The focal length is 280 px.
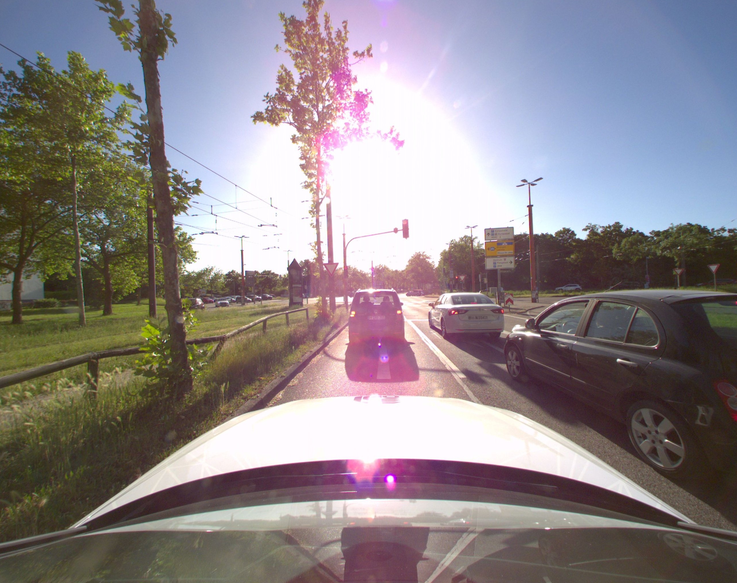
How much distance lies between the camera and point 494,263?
22.0 meters

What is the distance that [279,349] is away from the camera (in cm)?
672

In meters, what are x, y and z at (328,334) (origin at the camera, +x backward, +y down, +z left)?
(-9.34, 1.43, 1.35)

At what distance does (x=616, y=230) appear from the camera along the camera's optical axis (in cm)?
5898

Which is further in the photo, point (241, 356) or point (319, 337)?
point (319, 337)

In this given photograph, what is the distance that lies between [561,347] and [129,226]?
28.1m

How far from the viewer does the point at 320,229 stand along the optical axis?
41.4ft

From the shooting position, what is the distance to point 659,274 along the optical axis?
59369 mm

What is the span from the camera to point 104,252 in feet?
89.5

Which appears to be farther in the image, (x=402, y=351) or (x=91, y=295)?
(x=91, y=295)

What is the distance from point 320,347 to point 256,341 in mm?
1842

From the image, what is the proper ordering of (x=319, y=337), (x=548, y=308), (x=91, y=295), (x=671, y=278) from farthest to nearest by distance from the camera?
(x=671, y=278) > (x=91, y=295) > (x=319, y=337) > (x=548, y=308)

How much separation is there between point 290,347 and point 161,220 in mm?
3794

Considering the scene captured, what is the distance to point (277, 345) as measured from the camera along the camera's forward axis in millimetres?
6851

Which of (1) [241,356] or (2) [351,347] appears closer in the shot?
(1) [241,356]

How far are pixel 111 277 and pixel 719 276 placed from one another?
91.0 metres

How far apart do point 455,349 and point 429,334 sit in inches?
95.7

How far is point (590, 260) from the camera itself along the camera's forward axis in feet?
198

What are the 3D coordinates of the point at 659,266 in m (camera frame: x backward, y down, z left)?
(-54.14, -4.95, -57.68)

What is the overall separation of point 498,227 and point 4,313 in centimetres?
4745

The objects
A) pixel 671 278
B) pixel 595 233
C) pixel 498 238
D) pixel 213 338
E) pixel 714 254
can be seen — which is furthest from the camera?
pixel 595 233

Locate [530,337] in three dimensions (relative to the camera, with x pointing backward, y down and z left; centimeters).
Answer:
(-423, 70, -248)

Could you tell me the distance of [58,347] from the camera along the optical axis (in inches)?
342
